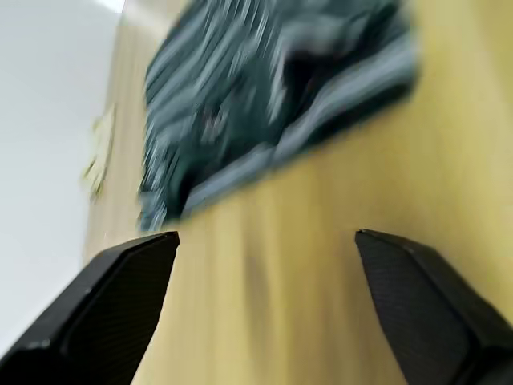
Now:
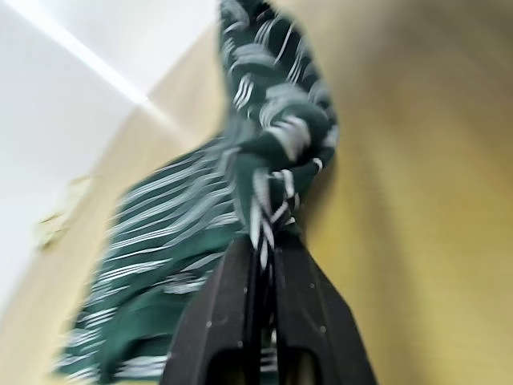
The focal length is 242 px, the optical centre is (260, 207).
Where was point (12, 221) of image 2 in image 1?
[48, 169]
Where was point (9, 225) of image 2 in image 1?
[47, 173]
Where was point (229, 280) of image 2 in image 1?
on the gripper
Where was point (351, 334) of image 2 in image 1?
on the gripper
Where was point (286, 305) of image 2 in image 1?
on the gripper
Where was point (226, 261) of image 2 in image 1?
on the gripper
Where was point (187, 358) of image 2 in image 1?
on the gripper
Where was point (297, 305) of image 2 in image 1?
on the gripper
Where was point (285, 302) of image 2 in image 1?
on the gripper
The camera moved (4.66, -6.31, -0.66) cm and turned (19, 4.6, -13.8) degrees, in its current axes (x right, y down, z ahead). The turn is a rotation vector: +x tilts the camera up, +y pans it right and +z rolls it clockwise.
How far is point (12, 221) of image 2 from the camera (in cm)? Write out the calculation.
In image 1: (48, 169)
Lens distortion: small
Corrected for the turn = (48, 169) rotated by (-19, -4.6, 13.8) degrees = (26, 195)
Disparity in y = 195 - 221 = -26 px
Pixels from centre = 195 - 207 = -12 px
Depth = (focal length * move down - pixels from centre * move ahead) / disparity = (242 * (-6.31) - (-12) * (-0.66)) / (-26) = (-1527.02 - 7.92) / (-26) = -1534.94 / (-26) = 59.0 cm
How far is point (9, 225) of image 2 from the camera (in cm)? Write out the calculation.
In image 1: (47, 173)
Lens distortion: small
Corrected for the turn = (47, 173) rotated by (-19, -4.6, 13.8) degrees = (22, 198)
Disparity in y = 198 - 225 = -27 px
Pixels from centre = 198 - 207 = -9 px
Depth = (focal length * move down - pixels from centre * move ahead) / disparity = (242 * (-6.31) - (-9) * (-0.66)) / (-27) = (-1527.02 - 5.94) / (-27) = -1532.96 / (-27) = 56.8 cm
